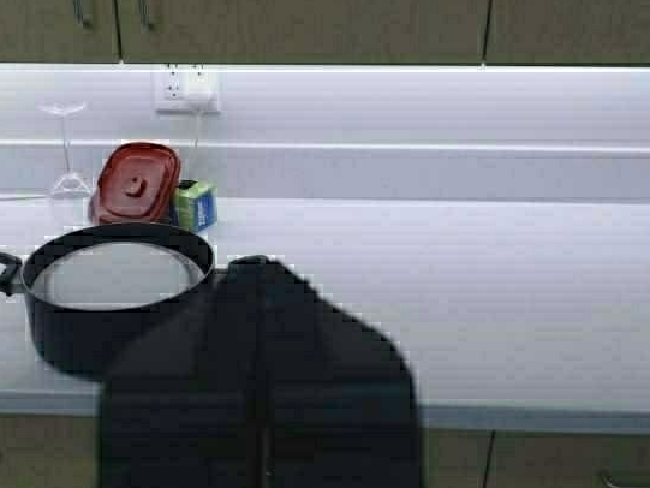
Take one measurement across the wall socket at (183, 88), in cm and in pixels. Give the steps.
True span ≈ 10.6 cm
Opposite edges: (154, 88), (219, 88)
Apparent span = 219 - 154 = 65 px
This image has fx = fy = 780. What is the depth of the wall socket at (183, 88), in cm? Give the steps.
Distance from the camera = focal length · true span / apparent span = 780 · 10.6 / 65 = 127.2 cm
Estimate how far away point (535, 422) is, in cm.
80.8
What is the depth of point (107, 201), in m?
1.193
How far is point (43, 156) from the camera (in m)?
1.294
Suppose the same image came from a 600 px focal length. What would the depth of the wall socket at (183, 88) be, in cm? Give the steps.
Distance from the camera = focal length · true span / apparent span = 600 · 10.6 / 65 = 97.8 cm
